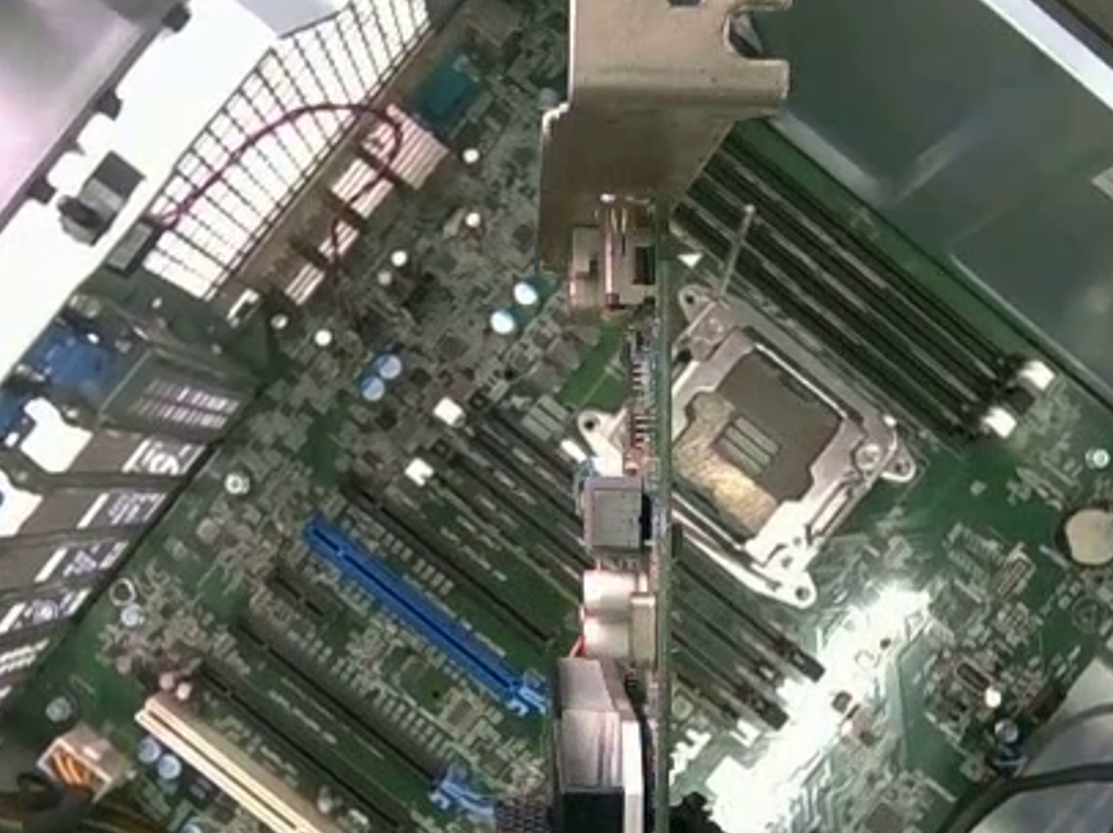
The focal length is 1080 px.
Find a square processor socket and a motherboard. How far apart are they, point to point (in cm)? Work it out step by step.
Square processor socket: at (785, 445), depth ≈ 37.1 cm
Motherboard: at (925, 521), depth ≈ 37.3 cm
Offset in the image plane ≈ 5.6 cm
Depth offset = 37.3 − 37.1 = 0.2 cm
Distance = √(offset in the image plane² + depth offset²) = √(5.6² + 0.2²) = 5.6 cm
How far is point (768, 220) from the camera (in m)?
0.371
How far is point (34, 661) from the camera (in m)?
0.364
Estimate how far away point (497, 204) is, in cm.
37.2
